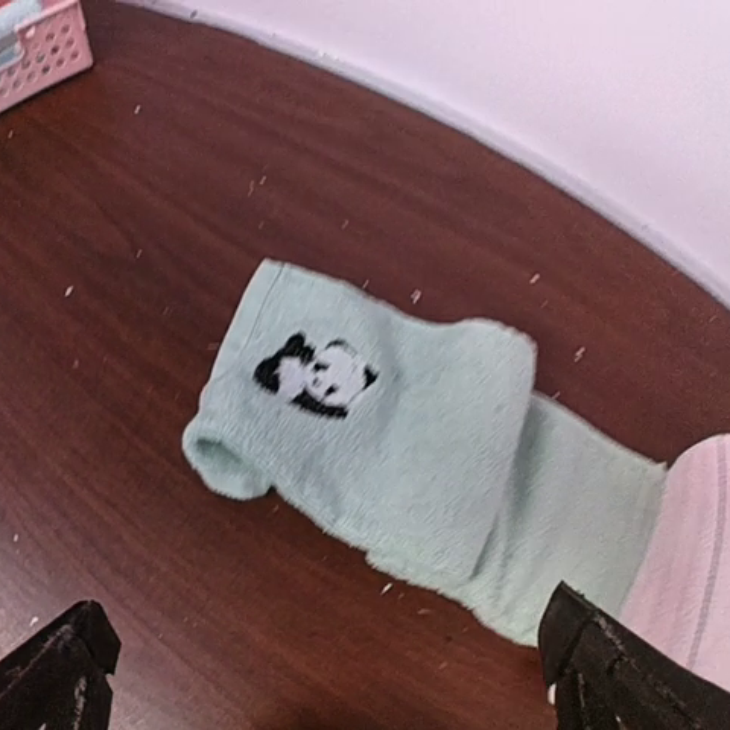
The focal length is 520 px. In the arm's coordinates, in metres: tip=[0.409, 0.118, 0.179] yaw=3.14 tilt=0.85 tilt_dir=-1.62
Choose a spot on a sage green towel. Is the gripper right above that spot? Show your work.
Sage green towel: at (396, 441)
Going straight down, the gripper lands at: (316, 606)
Gap right in the picture ~ 0.042 m
Gap up in the picture ~ 0.082 m
Picture right, in the arm's axes = (cos(yaw), sin(yaw)) = (cos(3.14), sin(3.14)) = (-1.000, 0.002)
Picture up, in the arm's axes = (-sin(yaw), cos(yaw)) = (-0.002, -1.000)
Move = gap right * picture right + gap up * picture up = 0.042 * (-1.000, 0.002) + 0.082 * (-0.002, -1.000) = (-0.042, -0.082) m
New position = tip + move = (0.409, 0.118) + (-0.042, -0.082) = (0.367, 0.036) m
Length of the move = sqrt((-0.042)**2 + (-0.082)**2) = 0.092 m
Lined up (within 0.02 m)? 0.092 >= 0.02, so no
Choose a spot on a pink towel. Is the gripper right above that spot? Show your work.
Pink towel: at (726, 568)
Going straight down, the gripper lands at: (316, 606)
Gap right in the picture ~ 0.189 m
Gap up in the picture ~ -0.006 m (measured in the arm's xy plane; from this camera angle, the point appears above the landing spot)
Picture right, in the arm's axes = (cos(yaw), sin(yaw)) = (cos(3.14), sin(3.14)) = (-1.000, 0.002)
Picture up, in the arm's axes = (-sin(yaw), cos(yaw)) = (-0.002, -1.000)
Move = gap right * picture right + gap up * picture up = 0.189 * (-1.000, 0.002) + (-0.006) * (-0.002, -1.000) = (-0.189, 0.006) m
New position = tip + move = (0.409, 0.118) + (-0.189, 0.006) = (0.220, 0.124) m
Length of the move = sqrt((-0.189)**2 + 0.006**2) = 0.189 m
Lined up (within 0.02 m)? 0.189 >= 0.02, so no
